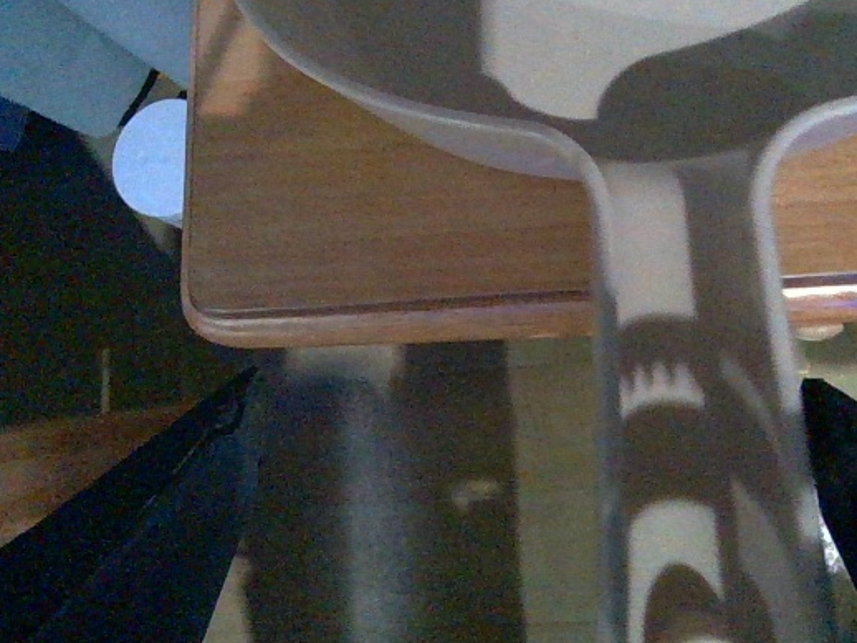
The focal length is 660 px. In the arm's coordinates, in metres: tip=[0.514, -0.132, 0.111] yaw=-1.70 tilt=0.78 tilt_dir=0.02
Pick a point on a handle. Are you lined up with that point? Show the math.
Handle: at (699, 400)
Spot straight below the gripper: (556, 420)
Offset right in the image ≈ 0.024 m
Offset up in the image ≈ -0.001 m
Image right, in the arm's axes = (cos(yaw), sin(yaw)) = (cos(-1.70), sin(-1.70)) = (-0.129, -0.992)
Image up, in the arm's axes = (-sin(yaw), cos(yaw)) = (0.992, -0.129)
Move = offset right * image right + offset up * image up = 0.024 * (-0.129, -0.992) + (-0.001) * (0.992, -0.129) = (-0.004, -0.024) m
New position = tip + move = (0.514, -0.132) + (-0.004, -0.024) = (0.510, -0.156) m
Length of the move = sqrt((-0.004)^2 + (-0.024)^2) = 0.024 m
Lined up (within 0.02 m)? 0.024 >= 0.02, so no
